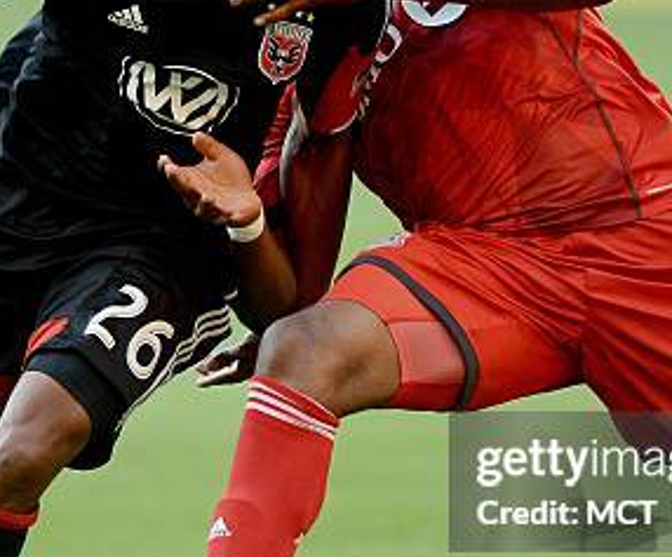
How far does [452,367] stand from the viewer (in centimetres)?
1354

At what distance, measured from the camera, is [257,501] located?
13.1 m

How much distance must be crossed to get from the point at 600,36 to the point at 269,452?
1.80 meters

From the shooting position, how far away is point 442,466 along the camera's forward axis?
24.5 meters

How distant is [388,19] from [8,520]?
167 centimetres

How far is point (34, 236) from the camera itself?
46.7ft

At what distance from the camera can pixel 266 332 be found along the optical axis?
44.4 feet

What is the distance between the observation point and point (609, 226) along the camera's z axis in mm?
14096

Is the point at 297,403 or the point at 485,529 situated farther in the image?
the point at 485,529

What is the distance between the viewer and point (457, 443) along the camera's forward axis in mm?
20563

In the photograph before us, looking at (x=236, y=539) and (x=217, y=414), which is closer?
(x=236, y=539)

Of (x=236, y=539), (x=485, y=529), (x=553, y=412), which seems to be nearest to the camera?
(x=236, y=539)

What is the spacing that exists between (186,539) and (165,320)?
7475 millimetres

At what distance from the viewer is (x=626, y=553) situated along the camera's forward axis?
20.5 m

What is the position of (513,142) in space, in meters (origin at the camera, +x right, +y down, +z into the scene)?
(0.41, -0.32, 14.14)

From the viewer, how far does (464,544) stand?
20.7m

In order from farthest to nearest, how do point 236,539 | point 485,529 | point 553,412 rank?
point 553,412, point 485,529, point 236,539

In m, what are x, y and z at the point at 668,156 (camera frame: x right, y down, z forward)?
(0.78, -0.29, 14.28)

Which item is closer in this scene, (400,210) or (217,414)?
(400,210)

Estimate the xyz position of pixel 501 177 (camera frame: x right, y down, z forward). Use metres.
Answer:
(0.39, -0.24, 14.17)

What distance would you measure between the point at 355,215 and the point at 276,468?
26633mm

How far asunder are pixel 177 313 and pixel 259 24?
2.82ft

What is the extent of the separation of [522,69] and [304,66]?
1.85ft
